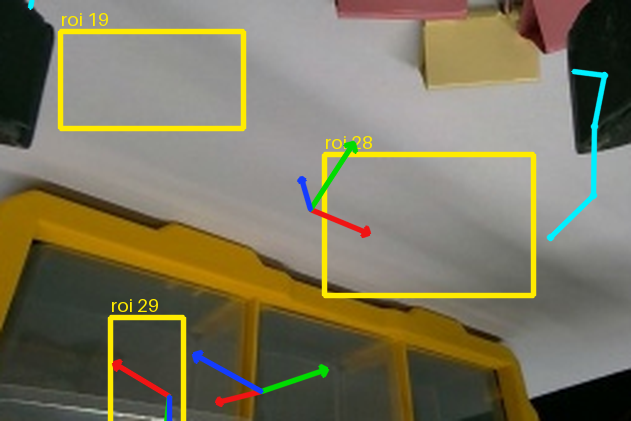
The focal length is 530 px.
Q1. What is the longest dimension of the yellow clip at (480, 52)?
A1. 4.0 centimetres.

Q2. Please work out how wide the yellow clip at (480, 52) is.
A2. 2.7 centimetres.

